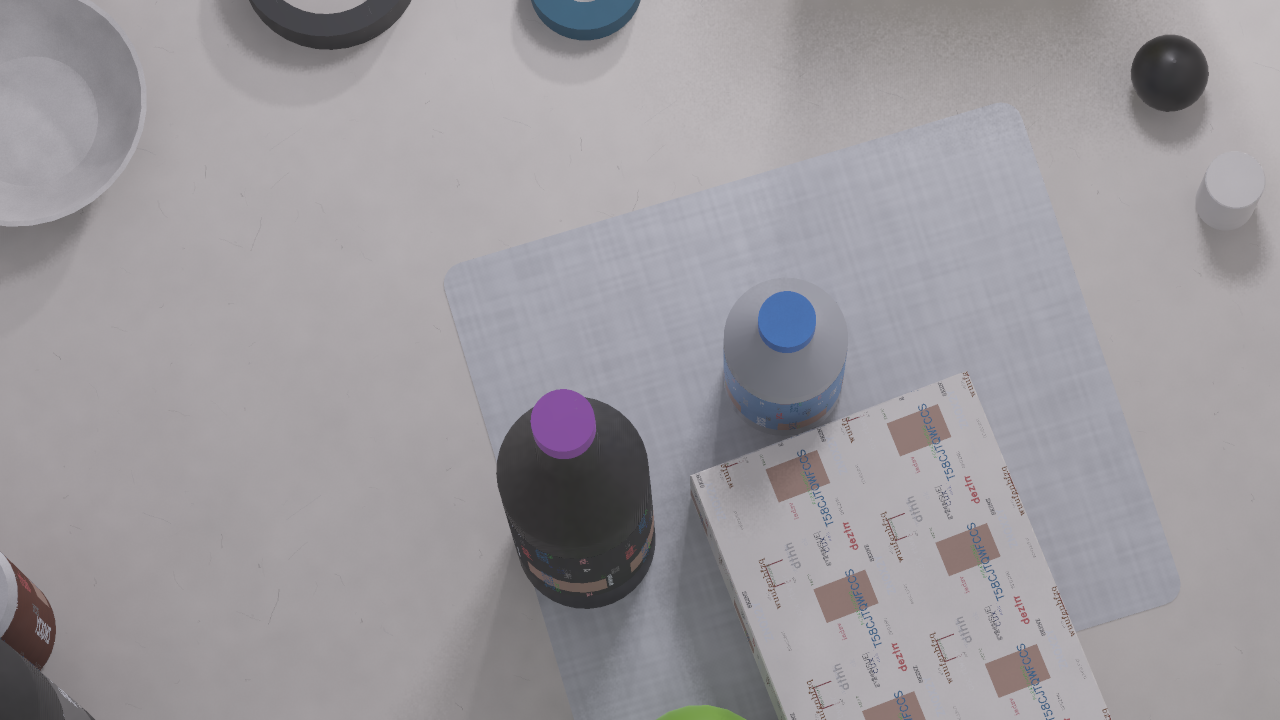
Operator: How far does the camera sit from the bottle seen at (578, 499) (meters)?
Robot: 1.81m
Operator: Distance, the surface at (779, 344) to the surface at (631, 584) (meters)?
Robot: 0.17m
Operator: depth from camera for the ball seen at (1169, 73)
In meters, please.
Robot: 2.04m
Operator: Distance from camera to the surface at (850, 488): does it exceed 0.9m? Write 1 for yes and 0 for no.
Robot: 1
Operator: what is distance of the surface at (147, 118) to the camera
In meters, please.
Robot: 2.09m
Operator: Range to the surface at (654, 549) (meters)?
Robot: 2.03m
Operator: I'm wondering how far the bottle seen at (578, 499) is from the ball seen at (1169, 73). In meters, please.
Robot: 0.46m
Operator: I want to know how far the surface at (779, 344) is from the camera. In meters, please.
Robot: 1.92m
